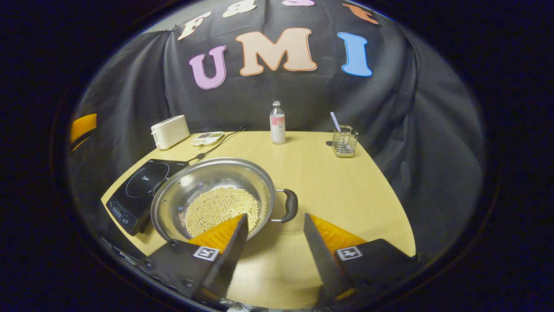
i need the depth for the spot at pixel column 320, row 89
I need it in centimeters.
55.5 centimeters
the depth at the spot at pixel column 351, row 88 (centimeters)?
51.2 centimeters
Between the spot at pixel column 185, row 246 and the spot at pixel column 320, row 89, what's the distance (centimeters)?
71.2 centimeters
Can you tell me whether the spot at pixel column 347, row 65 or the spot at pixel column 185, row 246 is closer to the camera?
the spot at pixel column 185, row 246
